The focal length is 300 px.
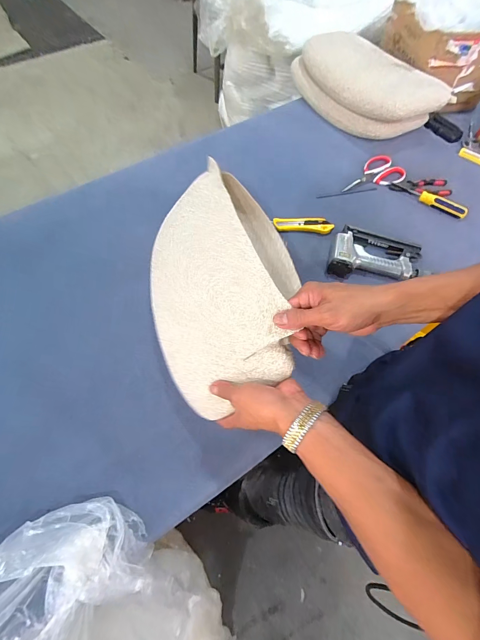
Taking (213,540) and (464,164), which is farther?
(213,540)

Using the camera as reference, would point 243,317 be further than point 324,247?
No

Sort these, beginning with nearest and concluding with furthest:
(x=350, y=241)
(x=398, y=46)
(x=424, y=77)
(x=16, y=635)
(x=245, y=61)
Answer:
1. (x=16, y=635)
2. (x=350, y=241)
3. (x=424, y=77)
4. (x=398, y=46)
5. (x=245, y=61)

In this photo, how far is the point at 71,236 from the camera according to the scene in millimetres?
653

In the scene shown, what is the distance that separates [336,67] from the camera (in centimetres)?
85.4

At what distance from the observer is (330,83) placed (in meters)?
0.867

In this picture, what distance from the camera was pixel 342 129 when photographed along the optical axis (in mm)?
899

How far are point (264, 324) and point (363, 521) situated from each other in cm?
22.1

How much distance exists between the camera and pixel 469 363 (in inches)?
10.12

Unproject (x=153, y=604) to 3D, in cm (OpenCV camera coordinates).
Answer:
(-14.1, 46.1, 48.8)

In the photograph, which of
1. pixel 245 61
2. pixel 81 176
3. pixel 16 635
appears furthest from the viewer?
pixel 81 176

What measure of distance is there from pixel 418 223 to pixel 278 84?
126.3 centimetres

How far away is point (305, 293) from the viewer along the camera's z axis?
1.158 ft

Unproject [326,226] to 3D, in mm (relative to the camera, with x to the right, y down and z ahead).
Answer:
(202, -219, 703)

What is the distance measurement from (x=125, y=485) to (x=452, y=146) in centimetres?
117.1

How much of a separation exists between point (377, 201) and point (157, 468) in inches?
30.96

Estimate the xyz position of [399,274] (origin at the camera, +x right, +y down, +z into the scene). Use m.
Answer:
(0.343, -0.098, 0.647)

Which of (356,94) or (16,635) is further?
(356,94)

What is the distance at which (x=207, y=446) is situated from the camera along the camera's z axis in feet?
1.617

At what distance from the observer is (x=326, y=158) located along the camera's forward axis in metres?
0.842

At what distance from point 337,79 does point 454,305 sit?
84.6cm

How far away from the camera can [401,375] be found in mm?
348

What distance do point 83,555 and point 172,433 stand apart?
182mm
